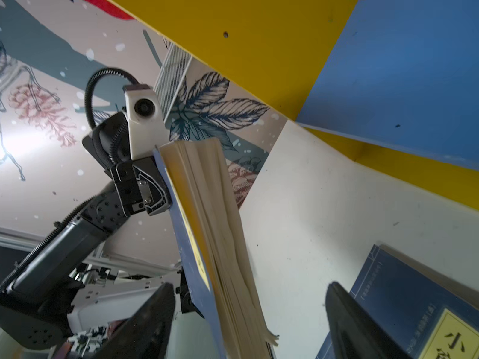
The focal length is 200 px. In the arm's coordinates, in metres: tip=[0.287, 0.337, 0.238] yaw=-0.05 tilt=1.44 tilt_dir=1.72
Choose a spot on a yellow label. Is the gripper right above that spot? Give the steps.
Yellow label: pixel (455, 342)
Going straight down, the gripper lands at: (451, 349)
Gap right in the picture ≈ 0.007 m
Gap up in the picture ≈ 0.004 m
Picture right, in the arm's axes = (cos(yaw), sin(yaw)) = (cos(-0.05), sin(-0.05)) = (0.999, -0.050)
Picture up, in the arm's axes = (-sin(yaw), cos(yaw)) = (0.050, 0.999)
Move = gap right × picture right + gap up × picture up = 0.007 × (0.999, -0.050) + 0.004 × (0.050, 0.999) = (0.007, 0.004) m
New position = tip + move = (0.287, 0.337) + (0.007, 0.004) = (0.294, 0.341) m
Distance to move = √(0.007² + 0.004²) = 0.008 m
Lined up (within 0.02 m)? 0.008 < 0.02, so yes
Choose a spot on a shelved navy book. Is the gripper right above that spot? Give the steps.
Shelved navy book: pixel (433, 324)
Going straight down, the gripper lands at: (451, 349)
Gap right in the picture ≈ -0.003 m
Gap up in the picture ≈ 0.018 m
Picture right, in the arm's axes = (cos(yaw), sin(yaw)) = (cos(-0.05), sin(-0.05)) = (0.999, -0.050)
Picture up, in the arm's axes = (-sin(yaw), cos(yaw)) = (0.050, 0.999)
Move = gap right × picture right + gap up × picture up = -0.003 × (0.999, -0.050) + 0.018 × (0.050, 0.999) = (-0.002, 0.018) m
New position = tip + move = (0.287, 0.337) + (-0.002, 0.018) = (0.285, 0.355) m
Distance to move = √((-0.002)² + 0.018²) = 0.018 m
Lined up (within 0.02 m)? 0.018 < 0.02, so yes
